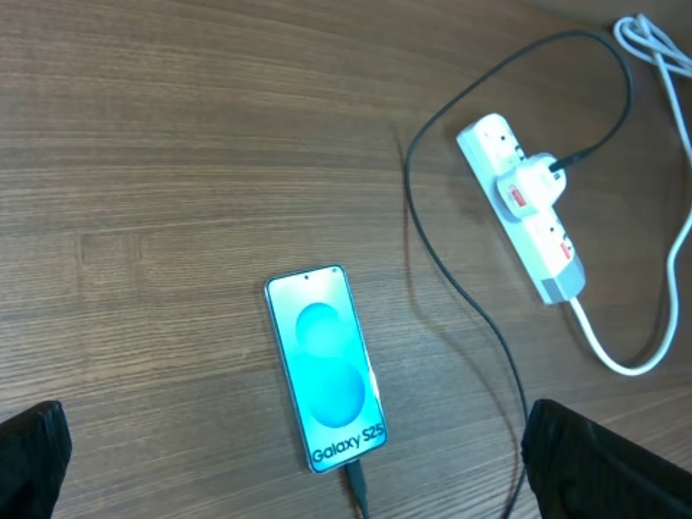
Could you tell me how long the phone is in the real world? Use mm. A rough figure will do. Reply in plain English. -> The length of the phone is about 145mm.
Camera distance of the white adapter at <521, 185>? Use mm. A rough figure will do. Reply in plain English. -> From where the picture was taken, the white adapter at <521, 185> is about 439mm away.
